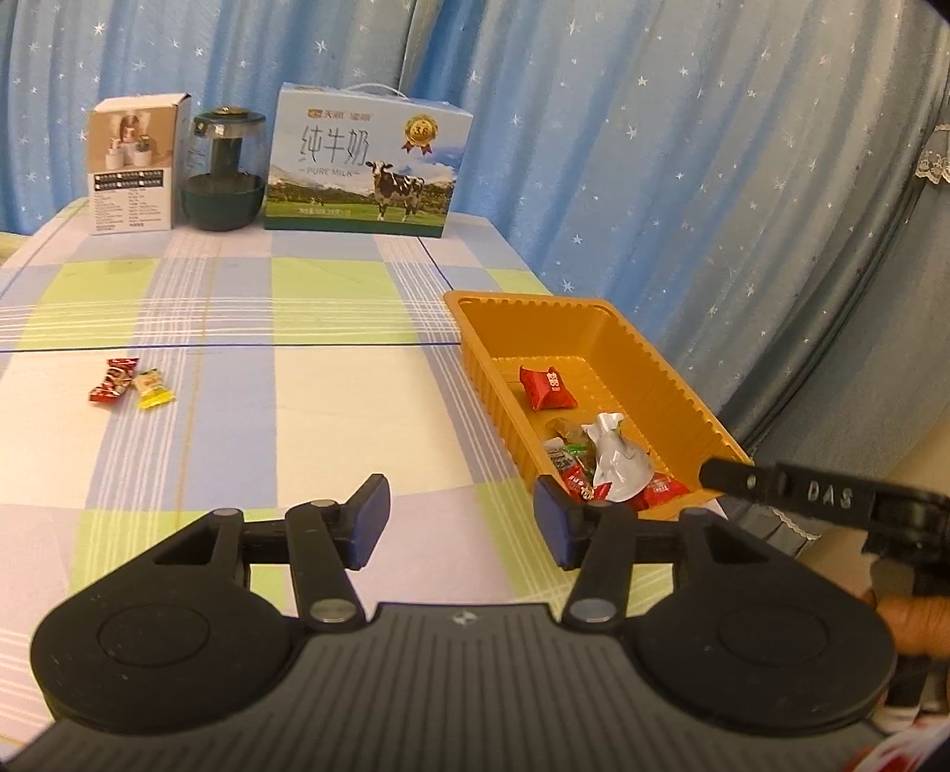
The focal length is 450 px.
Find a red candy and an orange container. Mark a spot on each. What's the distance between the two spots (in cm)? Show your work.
Red candy: at (545, 389), depth ~ 39.8 cm
Orange container: at (608, 366), depth ~ 47.7 cm
Difference in the image plane ~ 9.0 cm
Depth difference = 47.7 - 39.8 = 7.9 cm
Distance = sqrt(difference in the image plane**2 + depth difference**2) = sqrt(9.0**2 + 7.9**2) = 12.0 cm
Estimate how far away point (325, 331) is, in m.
0.42
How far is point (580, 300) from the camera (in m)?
0.48
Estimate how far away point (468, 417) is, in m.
0.39
